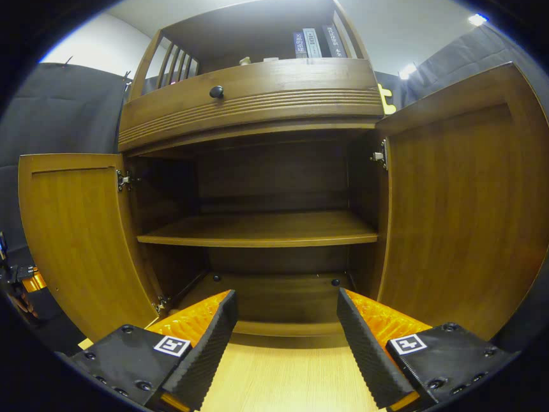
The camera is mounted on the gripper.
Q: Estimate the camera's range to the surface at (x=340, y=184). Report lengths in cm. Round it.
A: Estimated at 72 cm.
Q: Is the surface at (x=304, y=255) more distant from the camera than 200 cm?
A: No
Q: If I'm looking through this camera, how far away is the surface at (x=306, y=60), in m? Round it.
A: The camera is 0.31 m from the surface at (x=306, y=60).
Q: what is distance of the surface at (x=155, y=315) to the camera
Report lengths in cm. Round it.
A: Estimated at 44 cm.
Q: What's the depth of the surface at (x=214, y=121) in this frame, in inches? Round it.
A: Around 14 in.
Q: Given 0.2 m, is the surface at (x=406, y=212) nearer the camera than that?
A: No
